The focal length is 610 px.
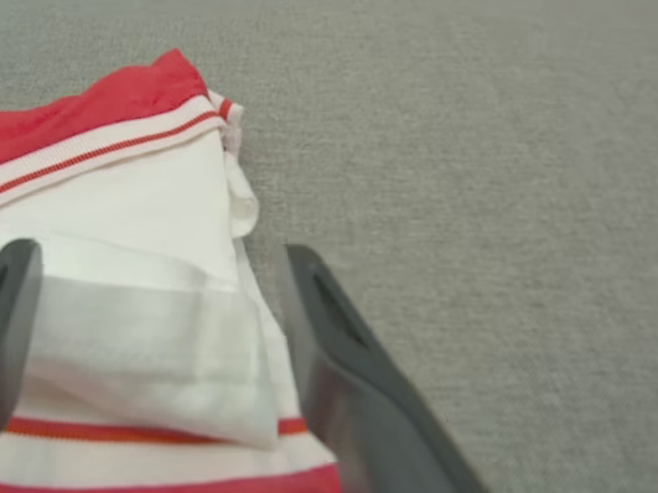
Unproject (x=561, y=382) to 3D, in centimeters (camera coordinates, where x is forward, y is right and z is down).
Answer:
(15.8, 5.2, 3.1)

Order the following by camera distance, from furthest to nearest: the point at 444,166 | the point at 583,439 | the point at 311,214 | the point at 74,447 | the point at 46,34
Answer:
the point at 46,34, the point at 444,166, the point at 311,214, the point at 583,439, the point at 74,447

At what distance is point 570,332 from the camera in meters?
0.168

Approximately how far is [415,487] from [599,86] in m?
0.222

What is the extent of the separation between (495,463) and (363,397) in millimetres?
72

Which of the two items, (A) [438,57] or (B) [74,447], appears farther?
(A) [438,57]

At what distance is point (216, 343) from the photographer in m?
0.125

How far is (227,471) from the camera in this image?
0.126 m

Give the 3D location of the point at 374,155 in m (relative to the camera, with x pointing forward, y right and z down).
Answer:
(0.209, 0.014, -0.030)

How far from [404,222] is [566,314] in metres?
0.046

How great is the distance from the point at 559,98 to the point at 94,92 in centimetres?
16.7

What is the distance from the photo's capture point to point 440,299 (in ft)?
0.556

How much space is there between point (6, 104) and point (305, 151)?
11.8 centimetres

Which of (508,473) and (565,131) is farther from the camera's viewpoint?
(565,131)

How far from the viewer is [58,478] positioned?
11.7 centimetres

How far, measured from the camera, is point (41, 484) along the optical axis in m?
0.116

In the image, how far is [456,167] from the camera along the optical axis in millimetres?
208

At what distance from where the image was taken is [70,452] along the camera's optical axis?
0.121 meters

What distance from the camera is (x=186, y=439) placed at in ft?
0.420

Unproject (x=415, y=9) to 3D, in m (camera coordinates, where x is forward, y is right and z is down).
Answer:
(0.303, 0.040, -0.112)

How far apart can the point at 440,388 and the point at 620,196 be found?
0.095 m

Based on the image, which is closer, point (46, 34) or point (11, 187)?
point (11, 187)

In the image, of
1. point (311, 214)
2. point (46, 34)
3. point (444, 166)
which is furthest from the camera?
point (46, 34)
